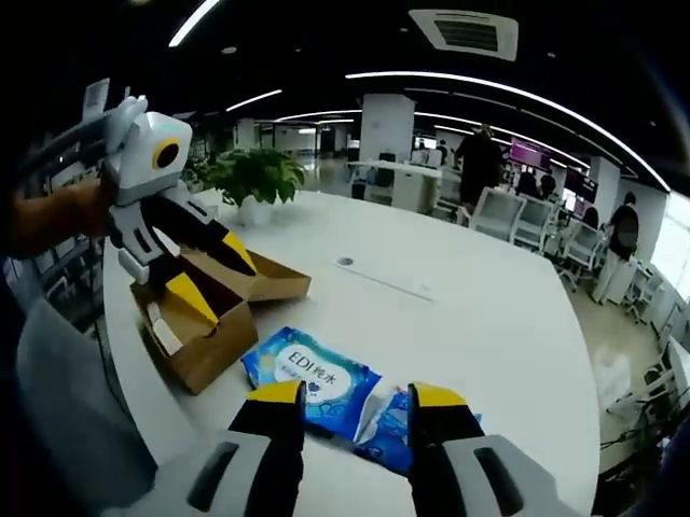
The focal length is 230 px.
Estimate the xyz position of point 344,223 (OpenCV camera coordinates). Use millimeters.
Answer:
(-40, -201, 841)

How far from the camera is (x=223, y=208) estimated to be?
1.014 m

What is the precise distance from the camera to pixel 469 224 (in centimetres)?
183.8

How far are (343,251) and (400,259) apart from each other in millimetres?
162

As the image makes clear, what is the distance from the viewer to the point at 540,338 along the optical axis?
372 mm

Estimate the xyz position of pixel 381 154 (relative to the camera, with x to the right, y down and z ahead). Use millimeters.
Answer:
(615, -2908, 4846)

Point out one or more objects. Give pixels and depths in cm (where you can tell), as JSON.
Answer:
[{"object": "brown cardboard shoe box", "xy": [205, 318]}, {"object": "glossy blue soft wipes pack", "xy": [323, 393], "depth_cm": 25.3}]

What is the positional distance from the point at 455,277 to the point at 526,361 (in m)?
0.295

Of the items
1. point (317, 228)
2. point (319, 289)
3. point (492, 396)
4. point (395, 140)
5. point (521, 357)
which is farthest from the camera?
point (395, 140)

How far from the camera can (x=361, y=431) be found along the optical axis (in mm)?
213

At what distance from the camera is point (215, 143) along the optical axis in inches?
183.42

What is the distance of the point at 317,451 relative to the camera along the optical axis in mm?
214

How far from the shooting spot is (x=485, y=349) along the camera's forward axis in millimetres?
359

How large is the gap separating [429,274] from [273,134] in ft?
21.260

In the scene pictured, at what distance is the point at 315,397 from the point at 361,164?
3.758 metres

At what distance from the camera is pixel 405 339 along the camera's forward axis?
15.04 inches

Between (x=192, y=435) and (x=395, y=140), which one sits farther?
(x=395, y=140)

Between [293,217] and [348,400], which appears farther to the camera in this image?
[293,217]
